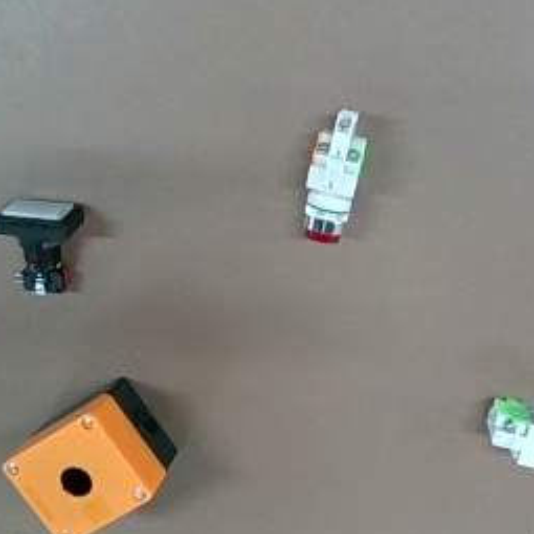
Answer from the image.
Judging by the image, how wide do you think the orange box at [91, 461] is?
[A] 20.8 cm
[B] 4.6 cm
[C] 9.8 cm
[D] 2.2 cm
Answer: C
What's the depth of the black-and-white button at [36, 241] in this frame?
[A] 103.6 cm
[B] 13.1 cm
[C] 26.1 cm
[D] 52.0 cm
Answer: D
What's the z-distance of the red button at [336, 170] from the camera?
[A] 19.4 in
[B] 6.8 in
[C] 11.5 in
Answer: A
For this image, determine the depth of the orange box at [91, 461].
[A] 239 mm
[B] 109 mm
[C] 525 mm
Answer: C
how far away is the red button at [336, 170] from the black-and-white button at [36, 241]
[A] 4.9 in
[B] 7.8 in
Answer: B
